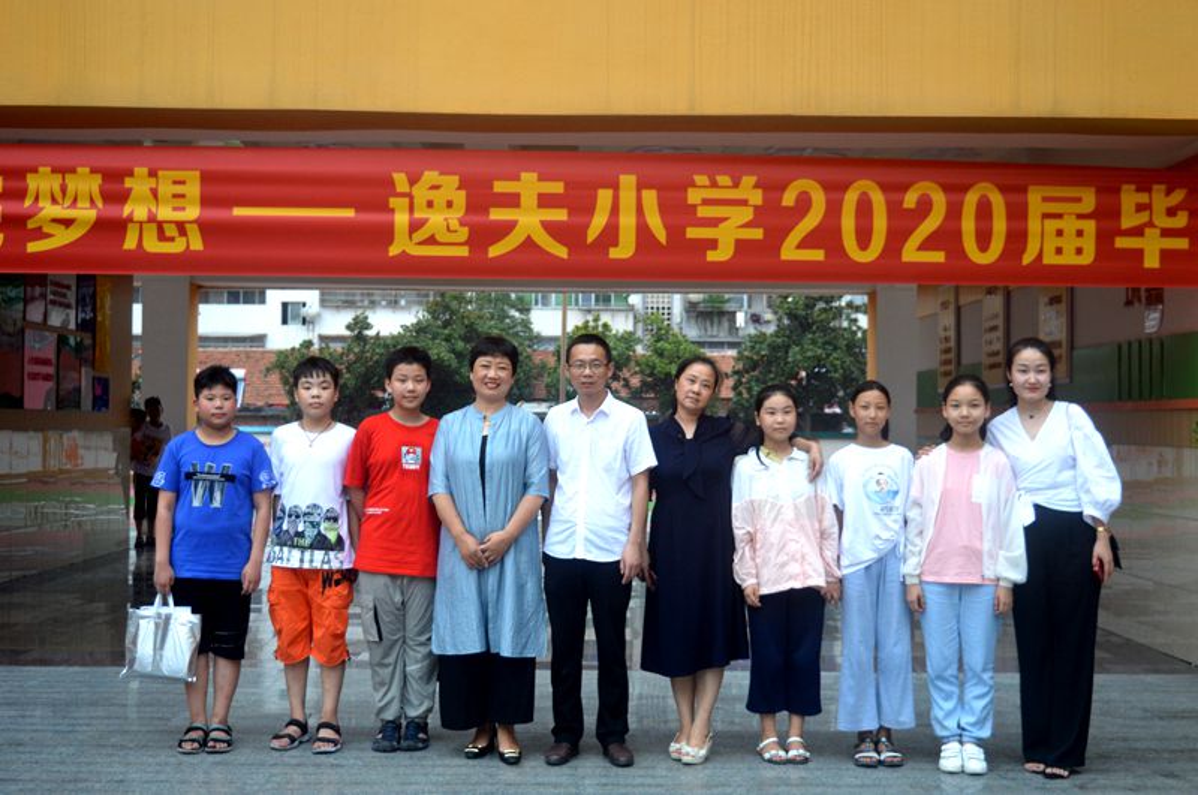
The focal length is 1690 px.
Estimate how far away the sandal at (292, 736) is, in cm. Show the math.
Opposite edges: (305, 720), (276, 751)
Physical size: about 17.0 cm
Apparent size = sqrt((305 - 276)^2 + (751 - 720)^2) = 42 px
Depth = focal length * physical size / apparent size = 1690 * 17.0 / 42 = 684.0 cm
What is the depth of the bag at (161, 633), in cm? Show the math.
Opposite edges: (160, 595), (161, 678)
Physical size: about 32.7 cm
Apparent size = sqrt((161 - 160)^2 + (678 - 595)^2) = 83 px
Depth = focal length * physical size / apparent size = 1690 * 32.7 / 83 = 665.8 cm
